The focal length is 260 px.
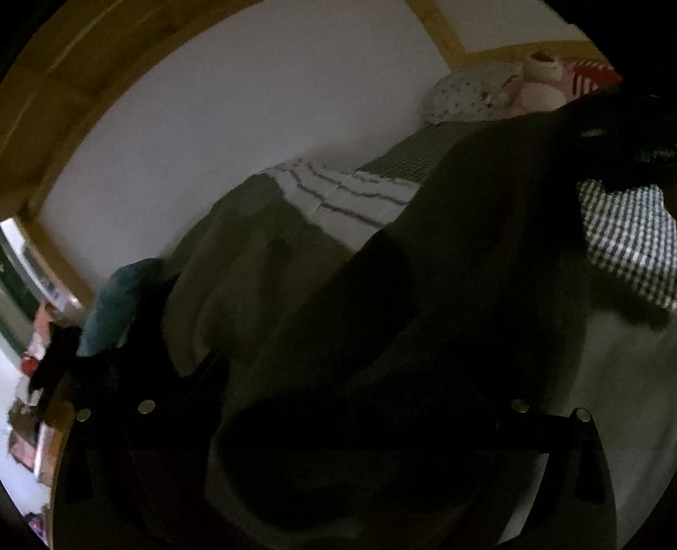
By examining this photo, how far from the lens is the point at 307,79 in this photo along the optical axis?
0.70 meters

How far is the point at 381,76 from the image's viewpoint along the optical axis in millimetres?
767

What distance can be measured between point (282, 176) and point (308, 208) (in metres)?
0.28

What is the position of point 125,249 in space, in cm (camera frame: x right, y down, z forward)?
(-77.9, -11.7, 72.4)

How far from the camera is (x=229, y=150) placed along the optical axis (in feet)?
2.40

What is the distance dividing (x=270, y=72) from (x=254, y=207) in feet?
1.84

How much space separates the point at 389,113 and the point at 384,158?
27.4cm

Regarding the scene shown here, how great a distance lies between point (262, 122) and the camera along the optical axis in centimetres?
72.5

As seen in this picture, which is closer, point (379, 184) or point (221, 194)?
point (379, 184)

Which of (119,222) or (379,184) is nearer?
(379,184)

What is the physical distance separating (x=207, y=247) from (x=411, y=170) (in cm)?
50.0

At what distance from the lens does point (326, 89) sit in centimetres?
73.7

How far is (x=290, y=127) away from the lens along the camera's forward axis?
0.77m

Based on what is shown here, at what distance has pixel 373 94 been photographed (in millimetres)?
793

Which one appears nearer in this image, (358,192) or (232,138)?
(358,192)

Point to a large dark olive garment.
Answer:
(423,305)

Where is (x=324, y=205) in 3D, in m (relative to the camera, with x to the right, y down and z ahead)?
(-0.019, -0.127, 0.426)

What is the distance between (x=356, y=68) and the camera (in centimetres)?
72.7
